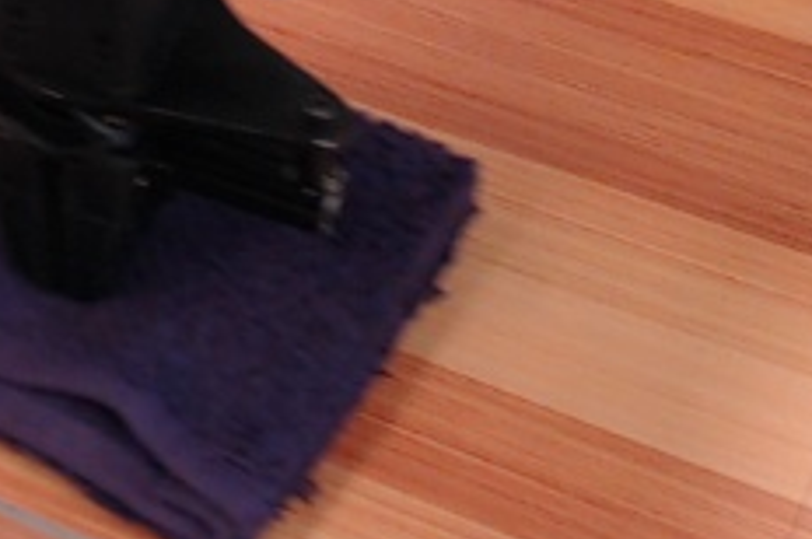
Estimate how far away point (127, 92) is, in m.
0.39
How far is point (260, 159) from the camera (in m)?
0.40
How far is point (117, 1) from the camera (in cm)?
36.8
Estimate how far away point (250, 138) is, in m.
0.40
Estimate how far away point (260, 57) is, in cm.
39.3
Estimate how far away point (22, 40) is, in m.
0.39
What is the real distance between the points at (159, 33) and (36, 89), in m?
0.03
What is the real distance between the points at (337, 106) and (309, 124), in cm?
0.7
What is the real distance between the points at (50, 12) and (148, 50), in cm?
1.9
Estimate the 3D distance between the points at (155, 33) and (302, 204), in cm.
4.5
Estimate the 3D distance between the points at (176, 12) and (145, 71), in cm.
1.6
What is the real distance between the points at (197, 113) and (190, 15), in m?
0.02
